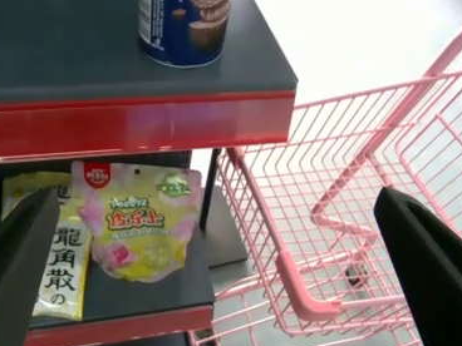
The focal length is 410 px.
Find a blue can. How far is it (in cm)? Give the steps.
Pixel: (182, 14)
Edges: (138, 28), (225, 28)
Span in the image = 225 - 138 = 87 px
True span ≈ 6.0 cm
Distance = focal length * true span / span in the image = 410 * 6.0 / 87 = 28.3 cm
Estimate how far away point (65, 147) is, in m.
0.28
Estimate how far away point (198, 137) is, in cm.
30.1
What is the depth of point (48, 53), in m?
0.29
